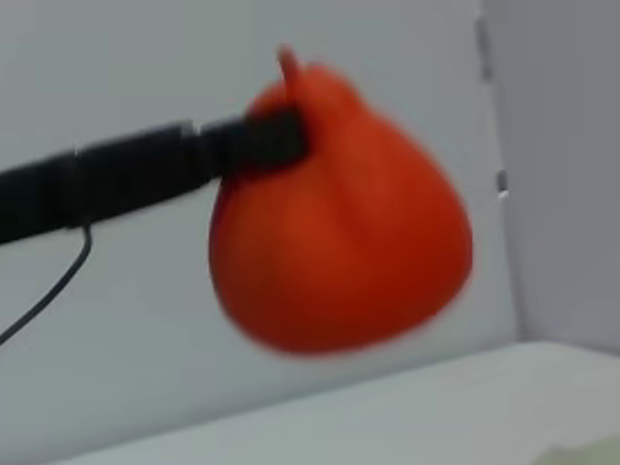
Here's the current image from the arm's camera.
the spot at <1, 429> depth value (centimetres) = 85.0
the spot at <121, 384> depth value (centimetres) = 87.9
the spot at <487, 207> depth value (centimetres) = 96.2
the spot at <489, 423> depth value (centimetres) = 81.0
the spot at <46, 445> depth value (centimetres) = 86.3
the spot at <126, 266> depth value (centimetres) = 86.9
